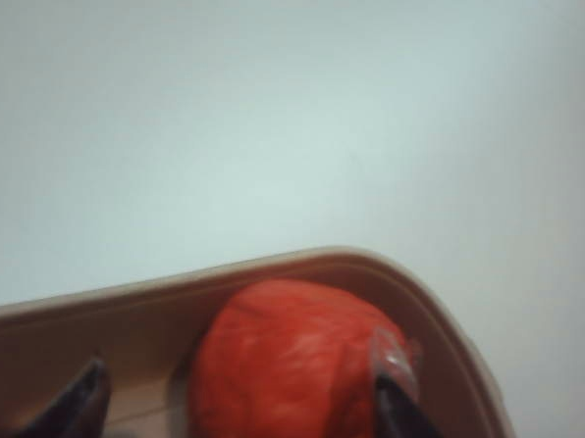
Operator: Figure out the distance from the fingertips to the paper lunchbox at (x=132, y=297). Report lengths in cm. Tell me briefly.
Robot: The fingertips are 6.6 centimeters from the paper lunchbox at (x=132, y=297).
